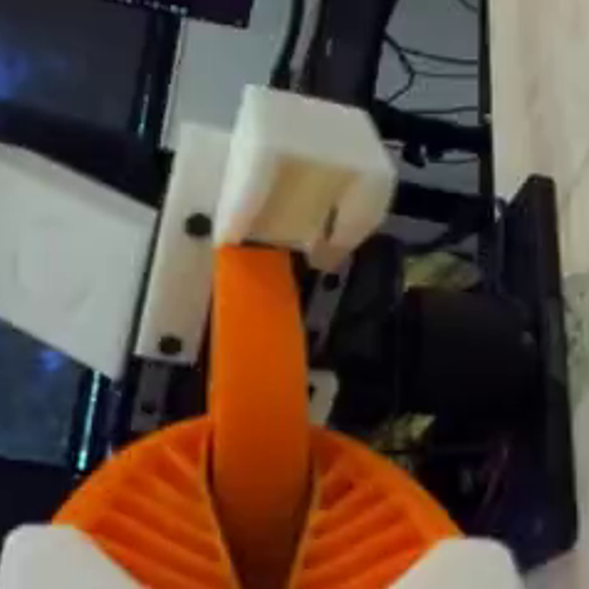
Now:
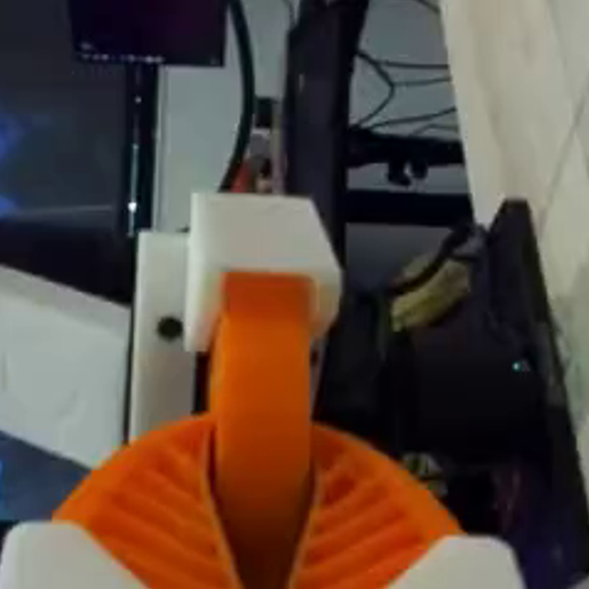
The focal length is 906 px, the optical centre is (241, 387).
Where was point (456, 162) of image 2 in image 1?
[476, 143]
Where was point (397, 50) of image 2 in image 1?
[421, 42]
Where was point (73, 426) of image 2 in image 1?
[79, 324]
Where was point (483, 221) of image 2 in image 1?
[504, 194]
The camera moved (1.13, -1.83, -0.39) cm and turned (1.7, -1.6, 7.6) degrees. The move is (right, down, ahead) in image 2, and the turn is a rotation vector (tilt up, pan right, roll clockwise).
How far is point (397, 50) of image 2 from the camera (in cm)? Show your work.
Match in image 1: (421, 42)
Lens distortion: small
Corrected for the turn = (421, 42) rotated by (-1.7, 1.6, -7.6) degrees = (400, 48)
Shift in x = 400 - 397 = 3 px, too small to triangulate
Depth ≈ 267.4 cm
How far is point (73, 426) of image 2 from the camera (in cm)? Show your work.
Match in image 1: (79, 324)
Lens distortion: small
Corrected for the turn = (79, 324) rotated by (-1.7, 1.6, -7.6) degrees = (100, 371)
Shift in y = 371 - 426 = -55 px
Pixels from centre = 371 - 387 = -16 px
Depth = (focal length · move down - pixels from centre · move ahead) / shift = (906 · (-1.83) - (-16) · (-0.39)) / (-55) = (-1657.98 - 6.24) / (-55) = -1664.22 / (-55) = 30.3 cm
